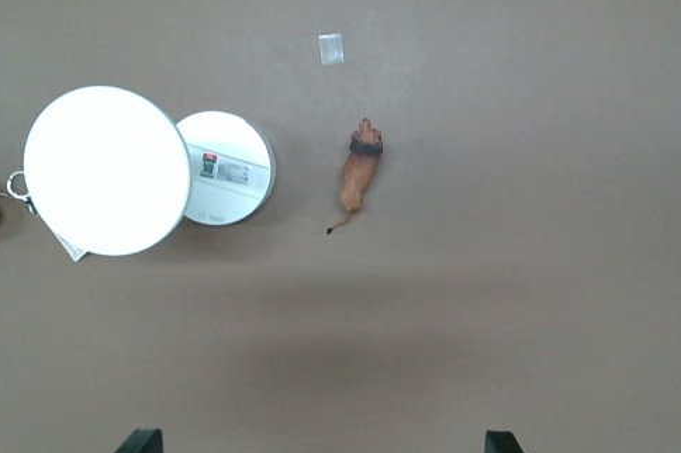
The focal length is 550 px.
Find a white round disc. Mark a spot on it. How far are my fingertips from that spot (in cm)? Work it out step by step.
Where the fingertips would meet: pixel (326, 444), depth ~ 16.4 cm
White round disc: pixel (107, 172), depth ~ 37.7 cm
Ahead = object depth - fingertip depth = 37.7 - 16.4 = 21.3 cm
Right of the fingertips ~ -16.5 cm
Down from the fingertips ~ -10.8 cm
Straight-line distance = sqrt(ahead**2 + right**2 + down**2) = sqrt(21.3**2 + (-16.5)**2 + (-10.8)**2) = 29.0 cm
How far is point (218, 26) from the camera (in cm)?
57.4
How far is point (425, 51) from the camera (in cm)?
58.1
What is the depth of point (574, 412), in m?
0.65
